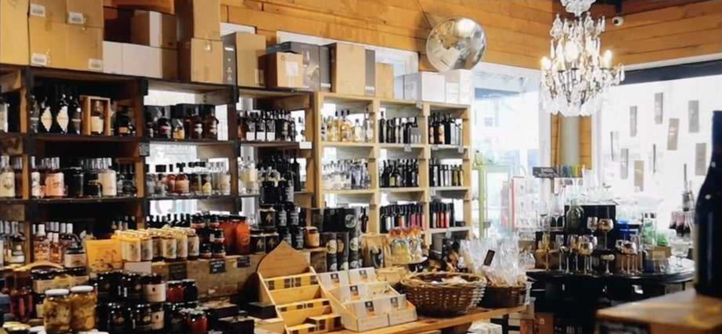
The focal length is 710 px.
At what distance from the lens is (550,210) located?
4484 millimetres

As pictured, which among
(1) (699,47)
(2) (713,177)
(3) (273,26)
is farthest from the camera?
(1) (699,47)

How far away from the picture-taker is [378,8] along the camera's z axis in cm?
585

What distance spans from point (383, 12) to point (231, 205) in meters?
2.33

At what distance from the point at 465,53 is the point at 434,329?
3336 millimetres

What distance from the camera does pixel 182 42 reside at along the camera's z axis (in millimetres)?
4203

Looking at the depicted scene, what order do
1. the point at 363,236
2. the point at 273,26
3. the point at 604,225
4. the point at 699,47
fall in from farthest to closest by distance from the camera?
the point at 699,47 → the point at 273,26 → the point at 604,225 → the point at 363,236

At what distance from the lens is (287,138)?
474cm

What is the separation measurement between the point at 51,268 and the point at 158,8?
235 cm

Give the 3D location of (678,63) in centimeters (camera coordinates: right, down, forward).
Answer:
(301, -98, 672)

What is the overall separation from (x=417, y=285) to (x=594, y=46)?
2.72 metres

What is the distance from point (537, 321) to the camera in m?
4.38

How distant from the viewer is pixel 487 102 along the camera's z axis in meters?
7.07

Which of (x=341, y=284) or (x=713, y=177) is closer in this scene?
(x=713, y=177)

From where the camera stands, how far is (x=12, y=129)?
3613mm

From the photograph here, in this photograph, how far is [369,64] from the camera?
17.3ft

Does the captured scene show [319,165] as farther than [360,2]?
No

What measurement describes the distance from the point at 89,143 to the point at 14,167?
0.53m

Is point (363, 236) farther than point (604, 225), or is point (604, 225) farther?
point (604, 225)

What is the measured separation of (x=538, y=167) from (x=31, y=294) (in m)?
4.78

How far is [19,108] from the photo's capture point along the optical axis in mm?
3611

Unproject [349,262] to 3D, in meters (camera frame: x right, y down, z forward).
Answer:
(-0.05, 0.45, 3.36)

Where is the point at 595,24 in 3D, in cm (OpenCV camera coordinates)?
(221, -134, 667)
